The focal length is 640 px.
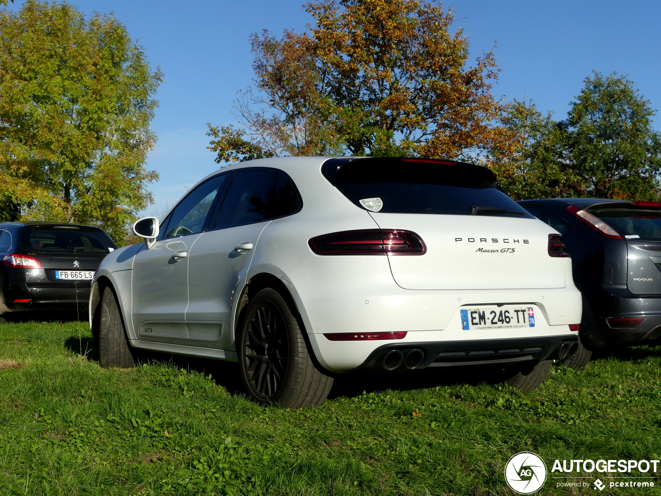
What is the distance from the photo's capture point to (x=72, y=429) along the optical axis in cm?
355

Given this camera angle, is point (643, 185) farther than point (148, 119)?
Yes

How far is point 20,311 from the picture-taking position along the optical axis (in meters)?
9.98

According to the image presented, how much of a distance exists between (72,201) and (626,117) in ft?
98.2

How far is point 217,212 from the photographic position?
5125 millimetres

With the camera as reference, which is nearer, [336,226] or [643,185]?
[336,226]

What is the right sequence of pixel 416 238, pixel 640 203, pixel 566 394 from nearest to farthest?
pixel 416 238 < pixel 566 394 < pixel 640 203

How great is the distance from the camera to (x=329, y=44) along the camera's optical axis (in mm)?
23938

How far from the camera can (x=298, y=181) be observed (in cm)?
431

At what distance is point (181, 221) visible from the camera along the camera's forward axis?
568 centimetres

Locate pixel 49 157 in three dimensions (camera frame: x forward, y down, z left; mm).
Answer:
(23531, -3306, 10275)

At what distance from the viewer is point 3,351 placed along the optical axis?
7.03 metres

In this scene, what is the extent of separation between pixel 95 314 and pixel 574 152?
116 ft

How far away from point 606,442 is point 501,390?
1.42m

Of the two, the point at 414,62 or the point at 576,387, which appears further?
the point at 414,62

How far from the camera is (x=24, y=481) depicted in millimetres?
2814

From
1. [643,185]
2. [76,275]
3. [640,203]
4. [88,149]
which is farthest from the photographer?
[643,185]

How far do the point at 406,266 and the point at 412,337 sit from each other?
15.9 inches

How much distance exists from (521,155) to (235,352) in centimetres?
2836

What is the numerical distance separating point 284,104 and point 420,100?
5263 mm

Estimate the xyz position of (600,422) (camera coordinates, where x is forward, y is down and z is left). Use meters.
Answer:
(3.78, 1.03, -1.59)

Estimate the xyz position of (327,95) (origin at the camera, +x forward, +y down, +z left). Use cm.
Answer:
(2472, -585, 12)

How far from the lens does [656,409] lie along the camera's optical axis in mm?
4211
